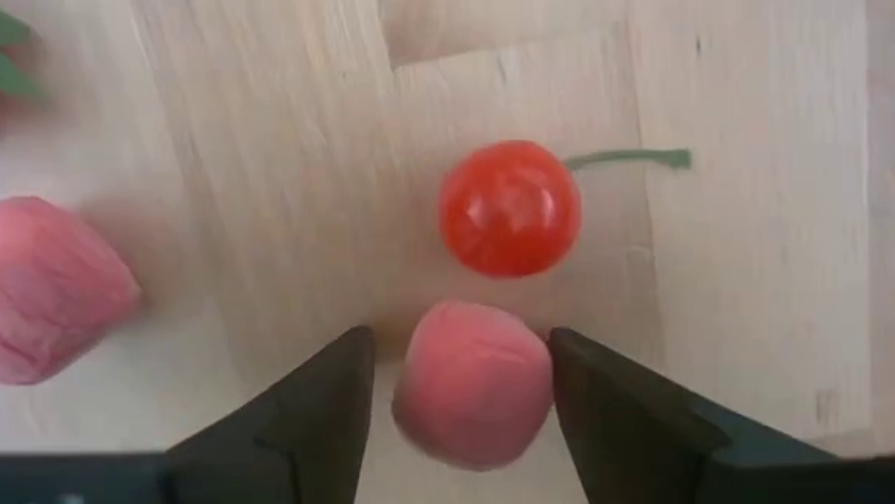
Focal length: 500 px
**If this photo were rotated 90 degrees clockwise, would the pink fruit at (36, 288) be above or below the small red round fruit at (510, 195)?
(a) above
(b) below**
a

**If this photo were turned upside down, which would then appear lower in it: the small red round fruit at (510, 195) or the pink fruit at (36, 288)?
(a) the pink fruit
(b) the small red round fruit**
b

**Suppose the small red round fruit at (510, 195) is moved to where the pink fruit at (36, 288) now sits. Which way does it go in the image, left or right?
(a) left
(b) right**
a

